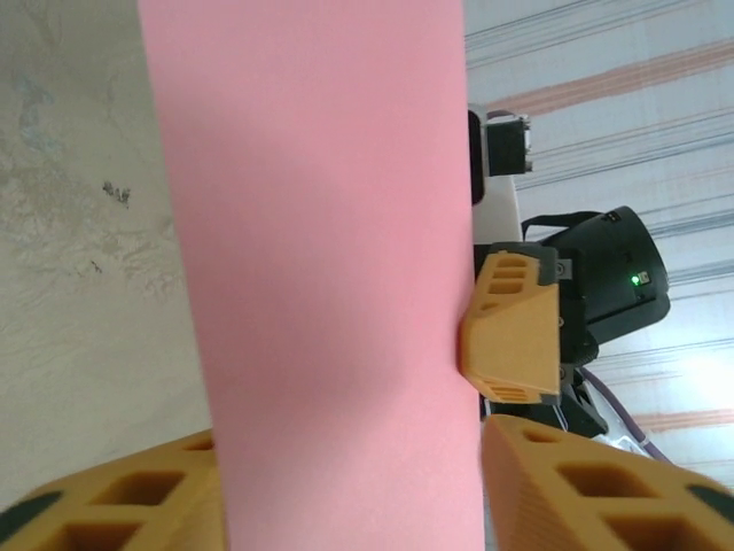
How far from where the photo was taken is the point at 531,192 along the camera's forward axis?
0.68 meters

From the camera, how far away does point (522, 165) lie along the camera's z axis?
0.19 m

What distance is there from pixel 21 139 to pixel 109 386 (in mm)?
186

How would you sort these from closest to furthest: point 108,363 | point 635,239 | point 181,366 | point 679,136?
point 635,239, point 108,363, point 181,366, point 679,136

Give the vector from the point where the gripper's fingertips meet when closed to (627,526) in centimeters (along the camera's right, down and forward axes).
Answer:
(3.4, -0.1, -3.5)

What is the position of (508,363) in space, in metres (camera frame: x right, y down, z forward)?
(0.041, 0.025, 0.124)

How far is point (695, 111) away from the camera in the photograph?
0.61 metres

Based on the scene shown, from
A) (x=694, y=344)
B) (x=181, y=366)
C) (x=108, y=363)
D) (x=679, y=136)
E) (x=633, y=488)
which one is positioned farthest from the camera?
(x=694, y=344)

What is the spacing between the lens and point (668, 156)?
0.63 meters

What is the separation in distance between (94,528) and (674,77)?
78.6 cm

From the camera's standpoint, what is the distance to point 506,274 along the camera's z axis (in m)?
0.15

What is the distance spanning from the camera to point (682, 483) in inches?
2.46

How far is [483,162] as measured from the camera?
0.624 ft

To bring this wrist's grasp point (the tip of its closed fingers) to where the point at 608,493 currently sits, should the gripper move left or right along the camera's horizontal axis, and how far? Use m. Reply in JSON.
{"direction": "right", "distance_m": 0.039}

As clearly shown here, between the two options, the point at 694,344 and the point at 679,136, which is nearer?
the point at 679,136

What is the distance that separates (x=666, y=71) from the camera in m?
0.61

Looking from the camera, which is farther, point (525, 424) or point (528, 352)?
point (528, 352)

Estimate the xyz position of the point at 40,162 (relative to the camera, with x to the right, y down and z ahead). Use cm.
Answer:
(-23.0, -7.9, 31.7)

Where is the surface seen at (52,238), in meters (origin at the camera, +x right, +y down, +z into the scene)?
(-0.221, -0.024, 0.314)

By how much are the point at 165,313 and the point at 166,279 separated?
3.4 centimetres

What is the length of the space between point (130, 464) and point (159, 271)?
380mm

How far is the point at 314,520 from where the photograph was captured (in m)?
0.09

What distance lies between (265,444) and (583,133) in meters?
0.70

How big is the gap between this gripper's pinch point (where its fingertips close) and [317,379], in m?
0.02

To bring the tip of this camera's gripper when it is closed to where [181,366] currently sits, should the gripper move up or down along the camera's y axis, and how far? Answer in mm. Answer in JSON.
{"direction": "down", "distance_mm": 55}

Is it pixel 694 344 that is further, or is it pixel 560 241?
pixel 694 344

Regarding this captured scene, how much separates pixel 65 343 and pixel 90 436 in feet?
0.22
